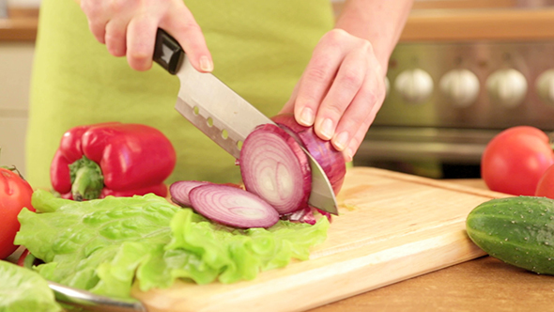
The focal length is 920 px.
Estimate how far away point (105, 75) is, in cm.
94.8
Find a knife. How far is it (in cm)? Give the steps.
Pixel: (224, 112)
Edges: (155, 52), (337, 211)
Size in pixels = √((337 − 155)² + (211 − 52)²) = 242 px
Actual size ≈ 20.2 cm
Depth = focal length × actual size / size in pixels = 920 × 20.2 / 242 = 76.8 cm
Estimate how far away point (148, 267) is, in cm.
58.3
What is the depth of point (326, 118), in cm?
73.6
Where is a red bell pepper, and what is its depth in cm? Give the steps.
Pixel: (112, 162)
Edges: (51, 166), (176, 156)
Size in pixels = √((176 − 51)² + (166 − 156)²) = 125 px
Actual size ≈ 11.5 cm
Depth = focal length × actual size / size in pixels = 920 × 11.5 / 125 = 84.6 cm
